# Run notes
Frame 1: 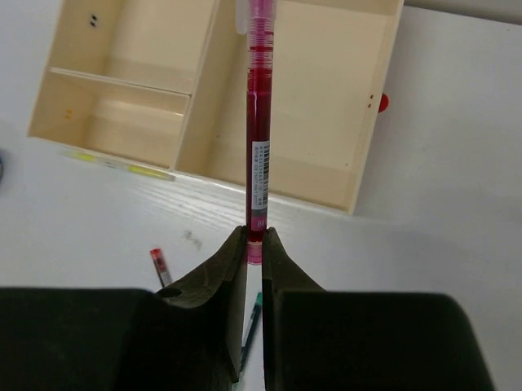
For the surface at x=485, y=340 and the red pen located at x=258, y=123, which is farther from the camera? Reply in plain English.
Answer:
The surface at x=485, y=340 is farther.
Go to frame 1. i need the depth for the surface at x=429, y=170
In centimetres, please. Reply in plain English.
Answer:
Somewhere near 32.6 centimetres.
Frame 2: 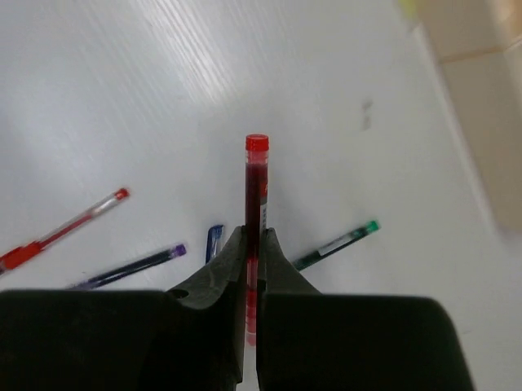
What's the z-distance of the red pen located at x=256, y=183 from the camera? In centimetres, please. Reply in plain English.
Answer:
Depth: 13.1 centimetres.
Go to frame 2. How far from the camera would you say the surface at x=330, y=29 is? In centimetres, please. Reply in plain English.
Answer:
That's 24.6 centimetres.
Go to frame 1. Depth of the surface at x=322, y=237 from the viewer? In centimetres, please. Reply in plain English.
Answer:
Around 33.9 centimetres.
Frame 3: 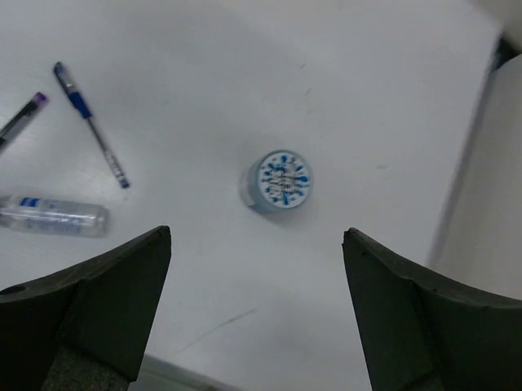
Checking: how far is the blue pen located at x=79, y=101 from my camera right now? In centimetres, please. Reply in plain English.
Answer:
33.7 centimetres or so.
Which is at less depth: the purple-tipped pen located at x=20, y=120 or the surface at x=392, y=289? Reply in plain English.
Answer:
The surface at x=392, y=289, I think.
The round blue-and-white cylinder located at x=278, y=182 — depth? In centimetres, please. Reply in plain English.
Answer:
Depth: 32.8 centimetres.
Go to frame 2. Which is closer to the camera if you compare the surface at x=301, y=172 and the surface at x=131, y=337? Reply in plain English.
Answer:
the surface at x=131, y=337
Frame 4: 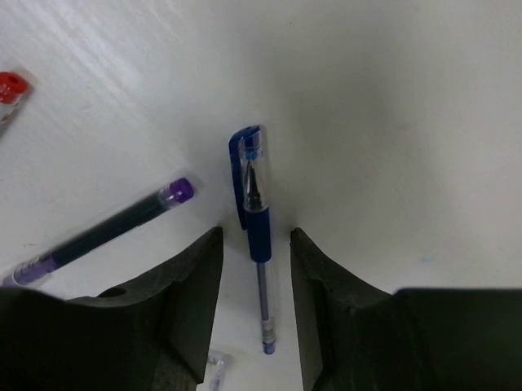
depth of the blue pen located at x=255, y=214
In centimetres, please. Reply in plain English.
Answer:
It's roughly 13.6 centimetres from the lens.
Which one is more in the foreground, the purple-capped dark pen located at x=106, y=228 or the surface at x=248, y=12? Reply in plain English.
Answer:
Closer: the surface at x=248, y=12
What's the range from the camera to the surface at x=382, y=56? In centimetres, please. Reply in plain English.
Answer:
10.7 centimetres, roughly.
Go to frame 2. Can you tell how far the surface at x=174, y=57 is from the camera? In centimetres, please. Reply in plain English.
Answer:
Depth: 23.8 centimetres.
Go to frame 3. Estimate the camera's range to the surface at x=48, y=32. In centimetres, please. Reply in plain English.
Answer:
I'd estimate 34.0 centimetres.
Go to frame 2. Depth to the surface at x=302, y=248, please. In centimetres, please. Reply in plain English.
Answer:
29.2 centimetres or so.
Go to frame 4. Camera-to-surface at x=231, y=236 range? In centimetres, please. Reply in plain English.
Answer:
I'd say 15.1 centimetres.
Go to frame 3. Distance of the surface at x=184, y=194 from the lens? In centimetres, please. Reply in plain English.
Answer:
That's 36.6 centimetres.
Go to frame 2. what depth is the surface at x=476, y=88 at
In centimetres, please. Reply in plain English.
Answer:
Estimated at 23.6 centimetres.
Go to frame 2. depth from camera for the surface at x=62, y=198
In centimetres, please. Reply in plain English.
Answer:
I'd estimate 25.4 centimetres.
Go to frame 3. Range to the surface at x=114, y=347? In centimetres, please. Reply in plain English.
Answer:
The depth is 9.6 centimetres.
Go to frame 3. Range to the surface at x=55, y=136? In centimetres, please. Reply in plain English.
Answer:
I'd estimate 33.2 centimetres.
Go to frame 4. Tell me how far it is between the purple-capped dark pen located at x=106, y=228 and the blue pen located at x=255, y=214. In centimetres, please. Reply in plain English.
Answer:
Somewhere around 6.7 centimetres.
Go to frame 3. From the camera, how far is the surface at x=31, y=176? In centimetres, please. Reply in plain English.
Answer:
Looks like 32.2 centimetres.
